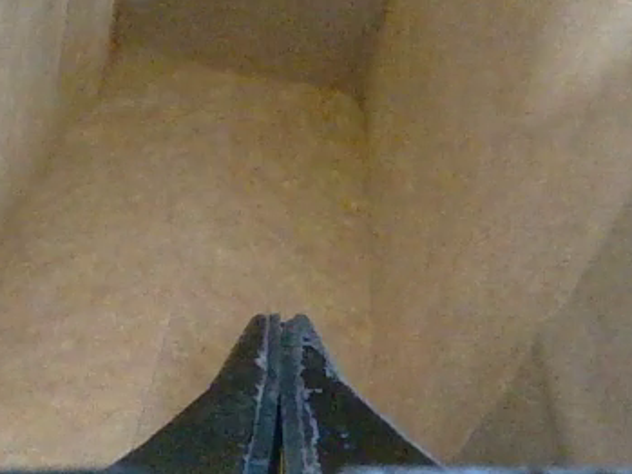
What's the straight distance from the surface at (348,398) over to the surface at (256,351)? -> Around 2.2 centimeters, point to point.
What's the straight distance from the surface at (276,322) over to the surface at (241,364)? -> Around 2.5 centimeters, point to point.
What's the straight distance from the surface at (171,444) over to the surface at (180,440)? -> Around 0.1 centimeters, point to point.
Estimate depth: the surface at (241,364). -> I'd estimate 10.8 centimeters.
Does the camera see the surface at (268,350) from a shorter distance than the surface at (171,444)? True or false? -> False.
